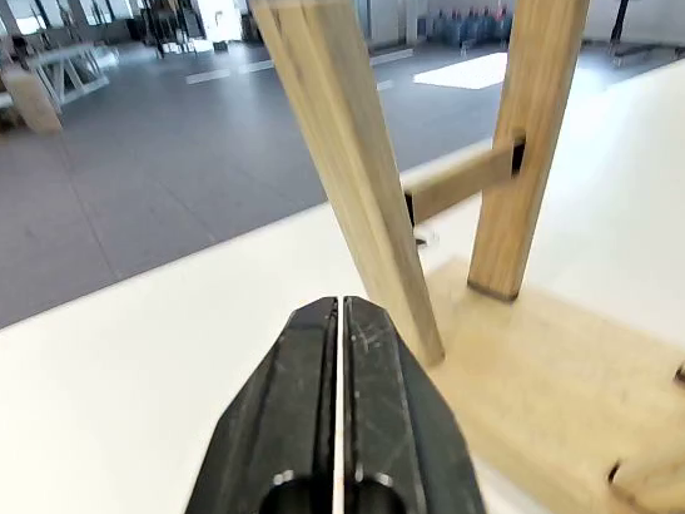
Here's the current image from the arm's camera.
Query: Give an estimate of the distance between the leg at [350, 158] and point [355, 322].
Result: 8.3 cm
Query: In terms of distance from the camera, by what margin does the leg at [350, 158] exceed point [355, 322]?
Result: 6.6 cm
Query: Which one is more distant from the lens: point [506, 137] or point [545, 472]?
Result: point [506, 137]
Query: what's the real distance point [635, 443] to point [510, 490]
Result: 6.8 cm
